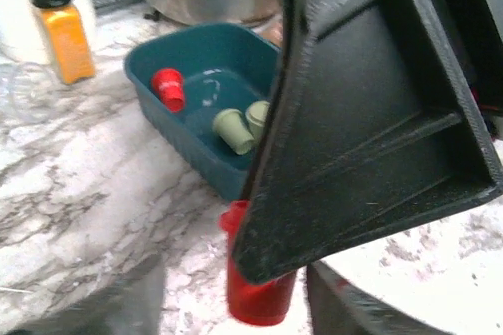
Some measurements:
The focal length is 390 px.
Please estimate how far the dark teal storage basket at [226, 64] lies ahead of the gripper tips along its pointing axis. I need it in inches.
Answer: 15.4 inches
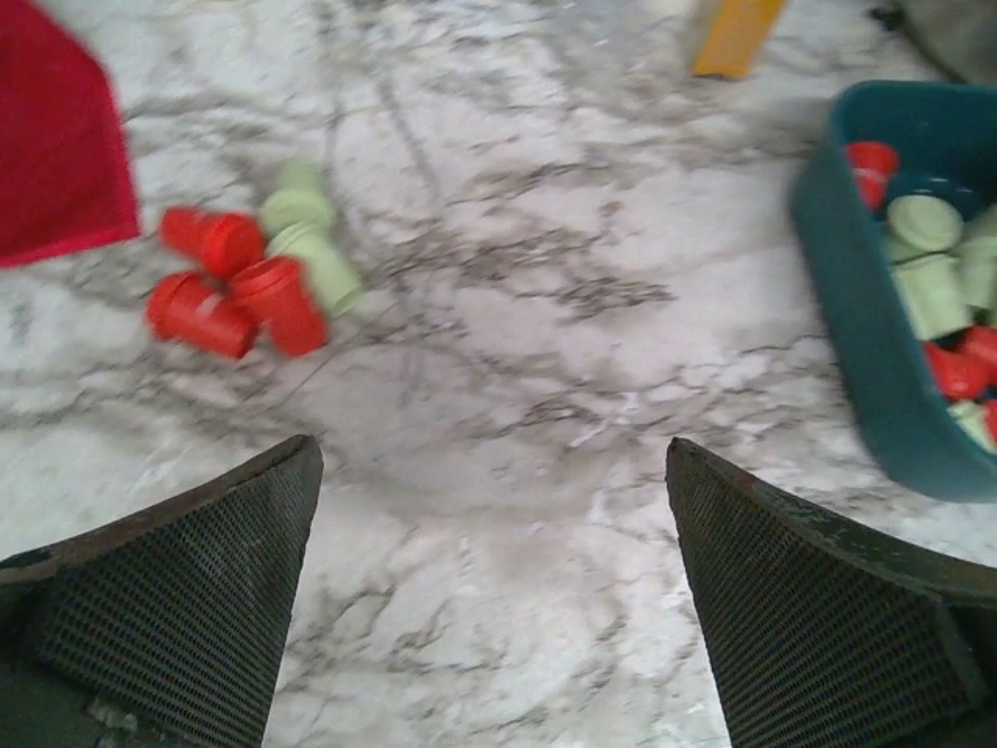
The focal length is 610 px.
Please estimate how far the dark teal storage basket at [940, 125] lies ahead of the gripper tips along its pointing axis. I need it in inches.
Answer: 10.9 inches
